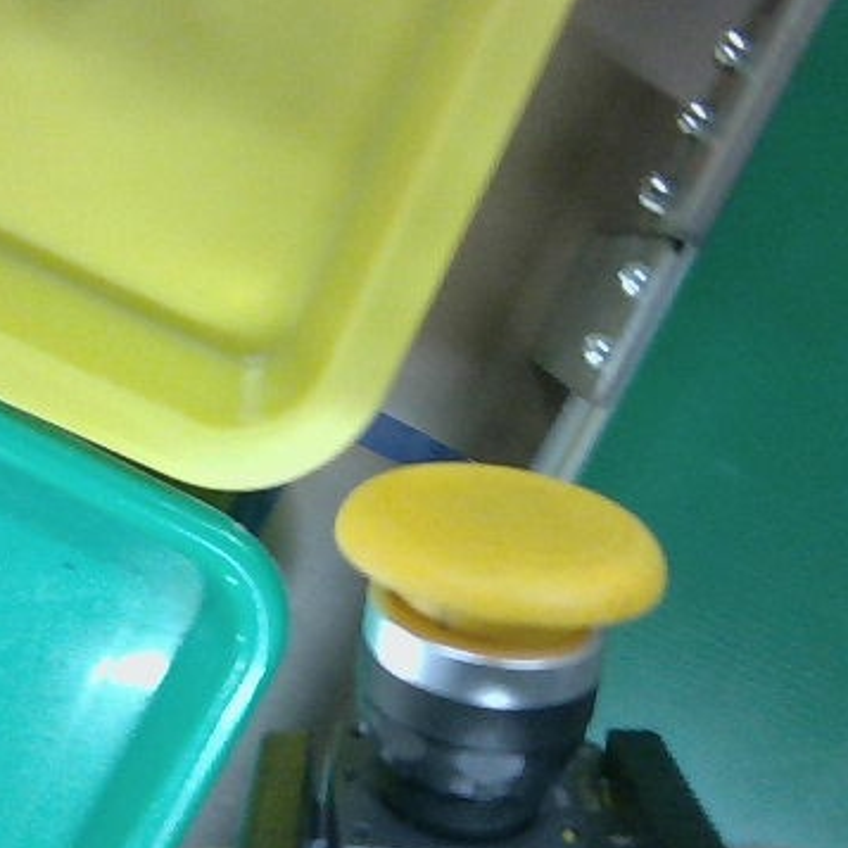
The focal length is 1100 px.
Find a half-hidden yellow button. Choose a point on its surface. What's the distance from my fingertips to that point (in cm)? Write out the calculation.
Where the fingertips would meet: at (458, 797), depth ≈ 16.0 cm
Half-hidden yellow button: at (497, 552), depth ≈ 12.8 cm
Ahead = object depth − fingertip depth = 12.8 − 16.0 = -3.2 cm
Right of the fingertips ≈ 0.2 cm
Down from the fingertips ≈ -4.0 cm
Total distance = √(ahead² + right² + down²) = √((-3.2)² + 0.2² + (-4.0)²) = 5.1 cm
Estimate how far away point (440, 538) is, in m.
0.131
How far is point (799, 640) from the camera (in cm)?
21.5
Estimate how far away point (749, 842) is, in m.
0.224
